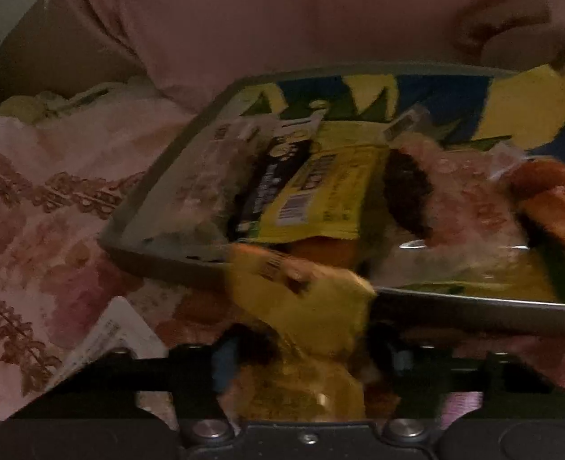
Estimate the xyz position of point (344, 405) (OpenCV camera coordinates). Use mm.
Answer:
(22, 64, 109)

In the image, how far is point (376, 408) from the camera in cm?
11.4

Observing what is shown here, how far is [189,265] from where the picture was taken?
182 millimetres

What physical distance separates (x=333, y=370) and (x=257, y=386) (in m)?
0.032

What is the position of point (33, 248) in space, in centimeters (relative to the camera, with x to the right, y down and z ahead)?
(-27.9, 1.6, 29.8)

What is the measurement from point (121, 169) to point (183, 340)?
22.7 centimetres

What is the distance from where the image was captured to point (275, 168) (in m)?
0.254

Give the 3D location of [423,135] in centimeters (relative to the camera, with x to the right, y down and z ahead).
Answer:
(9.7, -6.7, 21.3)

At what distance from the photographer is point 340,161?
215mm

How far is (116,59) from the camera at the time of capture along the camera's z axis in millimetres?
656

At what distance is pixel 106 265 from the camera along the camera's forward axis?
245 millimetres

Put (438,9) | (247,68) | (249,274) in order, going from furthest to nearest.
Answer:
1. (247,68)
2. (438,9)
3. (249,274)

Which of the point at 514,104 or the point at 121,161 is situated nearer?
the point at 514,104

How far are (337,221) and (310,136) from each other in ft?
0.462

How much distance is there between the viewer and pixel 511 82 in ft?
0.803

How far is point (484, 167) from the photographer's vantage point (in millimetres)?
181

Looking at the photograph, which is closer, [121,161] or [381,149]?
[381,149]

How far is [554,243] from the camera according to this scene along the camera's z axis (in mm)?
131

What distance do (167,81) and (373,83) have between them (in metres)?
0.304

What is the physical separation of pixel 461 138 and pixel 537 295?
0.162 metres

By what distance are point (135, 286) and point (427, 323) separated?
19.7 cm

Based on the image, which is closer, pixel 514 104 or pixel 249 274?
pixel 249 274

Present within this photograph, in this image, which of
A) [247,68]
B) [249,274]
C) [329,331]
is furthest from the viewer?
[247,68]
